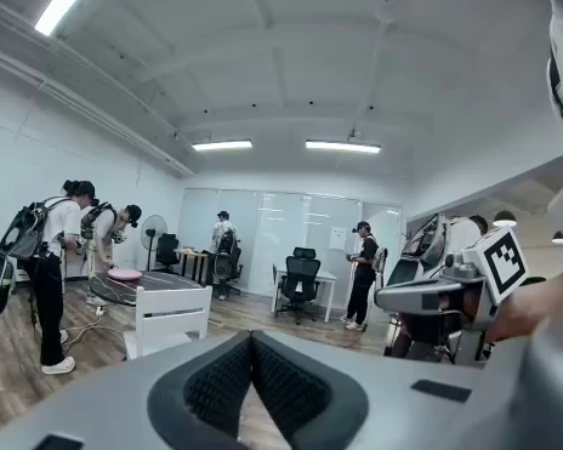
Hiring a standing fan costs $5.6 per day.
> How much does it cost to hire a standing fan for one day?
$5.6 per day
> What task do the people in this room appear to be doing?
They seem to be wearing backpack rigs and working with hand-held equipment, perhaps to record demonstrations.
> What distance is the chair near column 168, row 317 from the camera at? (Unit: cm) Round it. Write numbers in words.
sixty-five centimetres
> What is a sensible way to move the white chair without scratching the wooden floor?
Lift it by its backrest and seat rather than dragging it.
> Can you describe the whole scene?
Several people in dark caps, some wearing backpacks, stand around a bright room with white walls and a wood-look floor. There are tables, a white chair, black office chairs and a standing fan, with long lights on the ceiling. Dark gripper jaws fill the bottom of the view.
